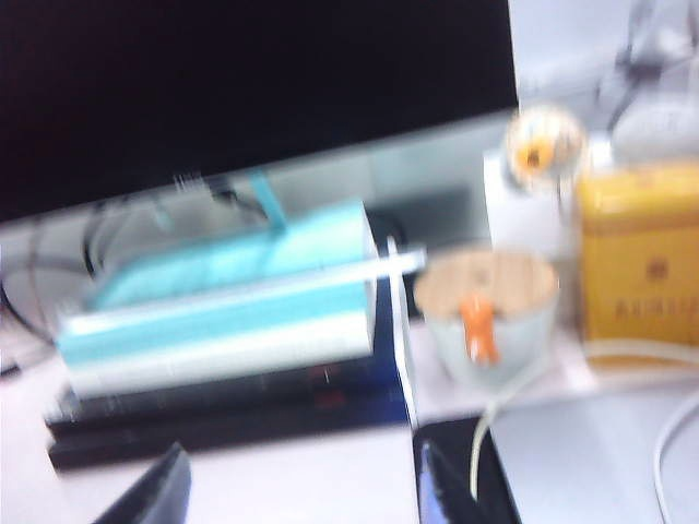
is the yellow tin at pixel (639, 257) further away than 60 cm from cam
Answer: No.
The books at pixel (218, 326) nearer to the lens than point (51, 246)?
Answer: Yes.
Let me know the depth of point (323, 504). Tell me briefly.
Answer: Depth: 32.9 cm.
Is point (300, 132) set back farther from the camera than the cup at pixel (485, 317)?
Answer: Yes.
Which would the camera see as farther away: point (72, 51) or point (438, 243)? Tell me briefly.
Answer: point (438, 243)
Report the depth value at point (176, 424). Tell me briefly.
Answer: Somewhere near 38.8 cm.
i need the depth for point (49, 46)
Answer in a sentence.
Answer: The camera is 36.3 cm from point (49, 46).
